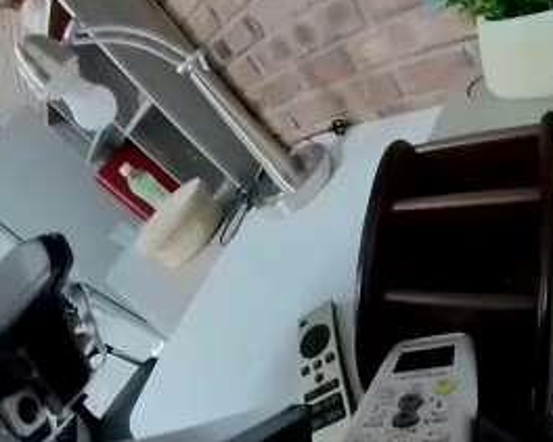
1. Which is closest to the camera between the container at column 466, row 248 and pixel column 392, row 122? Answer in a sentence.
Between the container at column 466, row 248 and pixel column 392, row 122, the one closer to the camera is the container at column 466, row 248.
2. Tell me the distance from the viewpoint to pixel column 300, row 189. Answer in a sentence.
In this image, the depth of pixel column 300, row 189 is roughly 47.2 centimeters.
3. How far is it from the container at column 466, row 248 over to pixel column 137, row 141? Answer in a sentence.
Going straight from the container at column 466, row 248 to pixel column 137, row 141 covers 81.5 centimeters.
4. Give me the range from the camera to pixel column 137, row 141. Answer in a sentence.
The camera sees pixel column 137, row 141 at a depth of 80.3 centimeters.
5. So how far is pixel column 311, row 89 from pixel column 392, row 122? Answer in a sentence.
Between pixel column 311, row 89 and pixel column 392, row 122, the distance is 16.3 centimeters.
